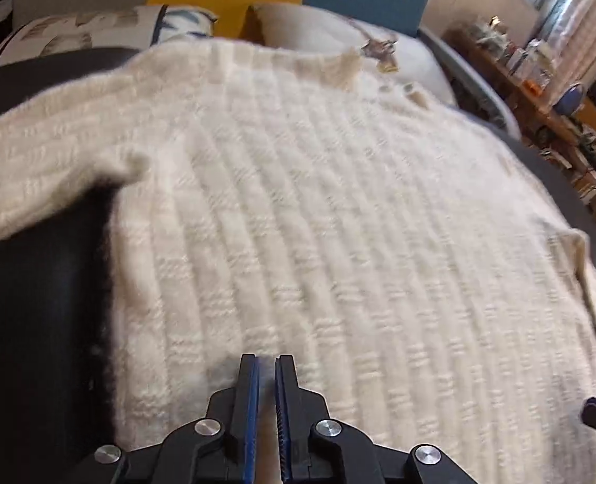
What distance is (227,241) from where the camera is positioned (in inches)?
5.76

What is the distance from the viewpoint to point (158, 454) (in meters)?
0.059

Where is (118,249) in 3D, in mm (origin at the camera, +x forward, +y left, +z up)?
(124, 77, -2)

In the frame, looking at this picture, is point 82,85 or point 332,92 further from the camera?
point 332,92

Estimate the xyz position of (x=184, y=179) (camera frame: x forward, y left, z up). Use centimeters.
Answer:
(16.0, 5.9, 3.4)

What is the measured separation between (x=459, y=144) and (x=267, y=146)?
0.237m

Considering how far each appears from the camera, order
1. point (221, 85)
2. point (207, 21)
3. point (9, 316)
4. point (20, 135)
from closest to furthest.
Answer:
point (9, 316), point (20, 135), point (221, 85), point (207, 21)

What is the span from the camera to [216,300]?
0.130 m

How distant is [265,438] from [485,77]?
1425 mm

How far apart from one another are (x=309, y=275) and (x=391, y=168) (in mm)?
127

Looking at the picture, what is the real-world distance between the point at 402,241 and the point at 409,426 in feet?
0.350

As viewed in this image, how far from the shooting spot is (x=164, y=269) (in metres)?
0.129

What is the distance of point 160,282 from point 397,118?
10.25 inches

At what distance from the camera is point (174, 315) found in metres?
0.121

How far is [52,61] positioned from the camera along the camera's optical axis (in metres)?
0.216

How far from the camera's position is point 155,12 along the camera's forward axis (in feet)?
1.595

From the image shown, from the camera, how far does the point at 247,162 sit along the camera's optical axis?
0.594 feet

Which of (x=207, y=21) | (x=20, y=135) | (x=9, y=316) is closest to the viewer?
(x=9, y=316)

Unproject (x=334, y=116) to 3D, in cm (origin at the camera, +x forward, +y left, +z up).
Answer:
(24.6, -3.1, 10.1)

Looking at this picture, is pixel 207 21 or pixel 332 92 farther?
pixel 207 21

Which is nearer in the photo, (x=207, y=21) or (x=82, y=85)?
(x=82, y=85)

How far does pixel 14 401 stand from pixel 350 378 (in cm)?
14.8

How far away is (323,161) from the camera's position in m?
0.207
